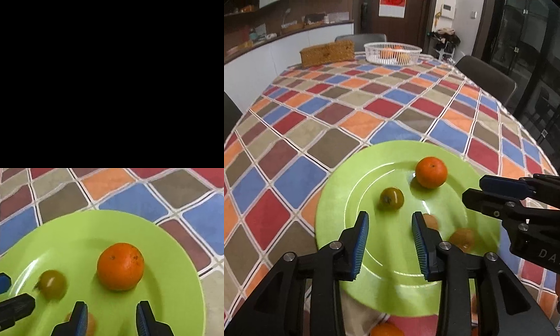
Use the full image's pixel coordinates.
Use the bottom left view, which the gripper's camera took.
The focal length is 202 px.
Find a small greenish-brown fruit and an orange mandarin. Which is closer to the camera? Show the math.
Small greenish-brown fruit: pixel (53, 283), depth ≈ 17.9 cm
Orange mandarin: pixel (120, 266), depth ≈ 15.6 cm
Comparison: 15.6 < 17.9
Closer to the camera: orange mandarin
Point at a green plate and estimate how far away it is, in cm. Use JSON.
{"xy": [30, 253], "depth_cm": 21.4}
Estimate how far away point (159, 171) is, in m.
0.274
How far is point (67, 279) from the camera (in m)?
0.196
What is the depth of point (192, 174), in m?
0.256
